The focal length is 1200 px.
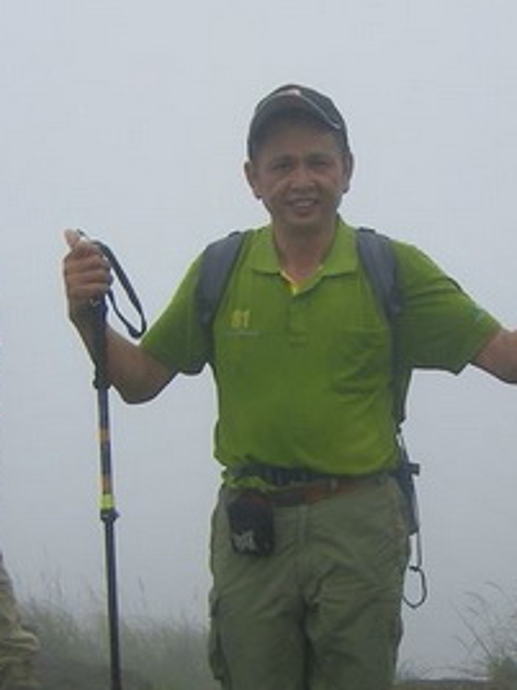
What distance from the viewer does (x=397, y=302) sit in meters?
3.80

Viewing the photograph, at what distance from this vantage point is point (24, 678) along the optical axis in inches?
230

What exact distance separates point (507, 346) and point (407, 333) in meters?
0.33

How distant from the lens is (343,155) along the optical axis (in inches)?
157

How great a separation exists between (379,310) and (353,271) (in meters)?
0.15

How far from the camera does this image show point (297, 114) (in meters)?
3.89

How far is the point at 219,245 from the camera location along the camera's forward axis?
4001 mm

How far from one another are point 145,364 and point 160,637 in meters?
6.58

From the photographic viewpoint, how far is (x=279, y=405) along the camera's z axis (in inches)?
147

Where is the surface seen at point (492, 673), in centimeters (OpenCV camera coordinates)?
(147, 207, 739)

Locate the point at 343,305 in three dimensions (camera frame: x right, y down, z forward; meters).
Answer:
(0.27, -0.12, 3.77)

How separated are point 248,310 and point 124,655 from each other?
627 centimetres

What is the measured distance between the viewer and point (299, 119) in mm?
3906

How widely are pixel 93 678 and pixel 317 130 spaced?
4.06 metres

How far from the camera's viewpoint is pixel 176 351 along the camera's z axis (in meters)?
4.03

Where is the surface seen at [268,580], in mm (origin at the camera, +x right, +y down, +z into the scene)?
(33, 738, 3748)

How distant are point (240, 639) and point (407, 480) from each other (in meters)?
0.74

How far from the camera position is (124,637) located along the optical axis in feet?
32.8
